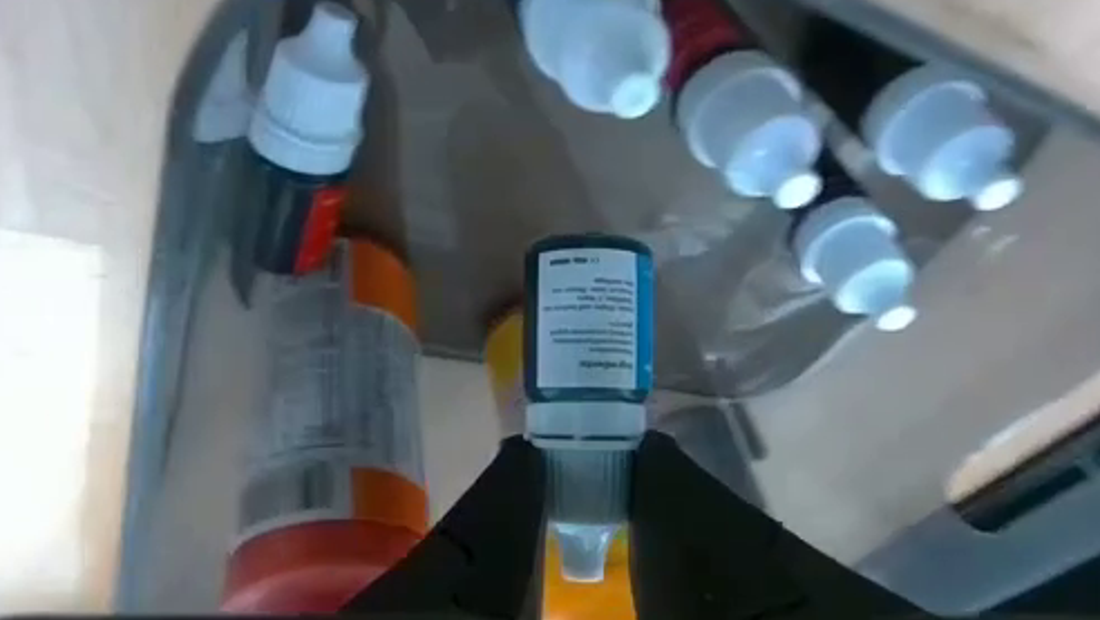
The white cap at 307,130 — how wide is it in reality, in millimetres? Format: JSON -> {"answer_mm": 15}
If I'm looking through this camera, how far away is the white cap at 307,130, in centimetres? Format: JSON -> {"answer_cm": 11.7}
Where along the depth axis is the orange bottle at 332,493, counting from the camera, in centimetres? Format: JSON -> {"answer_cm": 11.8}
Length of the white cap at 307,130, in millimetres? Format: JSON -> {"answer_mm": 26}
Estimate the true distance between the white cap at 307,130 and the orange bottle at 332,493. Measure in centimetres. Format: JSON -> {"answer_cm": 5.9}
